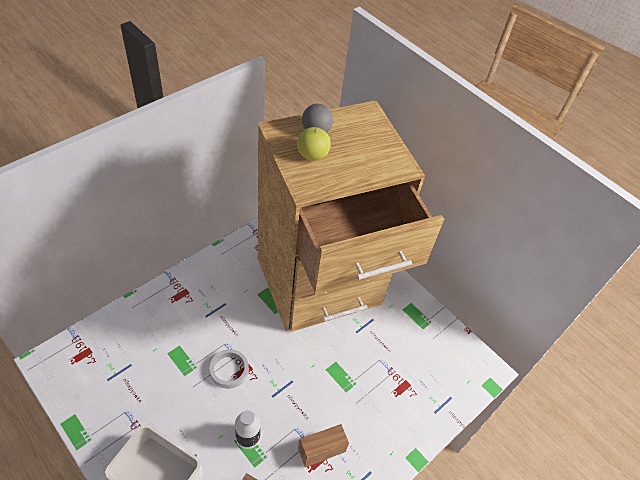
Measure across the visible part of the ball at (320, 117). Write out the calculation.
Physical size ≈ 6.0 cm
Opposite edges: (303, 114), (332, 119)
Size in pixels = sqrt((332 - 303)^2 + (119 - 114)^2) = 29 px
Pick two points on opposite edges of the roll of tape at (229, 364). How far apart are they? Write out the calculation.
Physical size ≈ 10.0 cm
Opposite edges: (229, 349), (229, 388)
Size in pixels = 388 - 349 = 39 px
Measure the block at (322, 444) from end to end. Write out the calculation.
Physical size ≈ 10.8 cm
Opposite edges: (300, 453), (346, 436)
Size in pixels = sqrt((346 - 300)^2 + (453 - 436)^2) = 49 px
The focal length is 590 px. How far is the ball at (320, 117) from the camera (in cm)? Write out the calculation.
Distance = focal length * physical size / size in pixels = 590 * 6.0 / 29 = 122.1 cm
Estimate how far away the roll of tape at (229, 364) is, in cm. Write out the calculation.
Distance = focal length * physical size / size in pixels = 590 * 10.0 / 39 = 151.3 cm
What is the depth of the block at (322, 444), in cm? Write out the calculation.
Distance = focal length * physical size / size in pixels = 590 * 10.8 / 49 = 130.0 cm
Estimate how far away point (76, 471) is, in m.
2.028
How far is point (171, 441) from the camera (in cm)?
126.0
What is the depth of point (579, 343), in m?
2.513
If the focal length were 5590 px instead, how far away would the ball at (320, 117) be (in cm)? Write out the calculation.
Distance = focal length * physical size / size in pixels = 5590 * 6.0 / 29 = 1156.6 cm
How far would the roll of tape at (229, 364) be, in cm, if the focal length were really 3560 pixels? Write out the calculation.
Distance = focal length * physical size / size in pixels = 3560 * 10.0 / 39 = 912.8 cm
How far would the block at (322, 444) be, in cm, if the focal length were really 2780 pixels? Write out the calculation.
Distance = focal length * physical size / size in pixels = 2780 * 10.8 / 49 = 612.7 cm
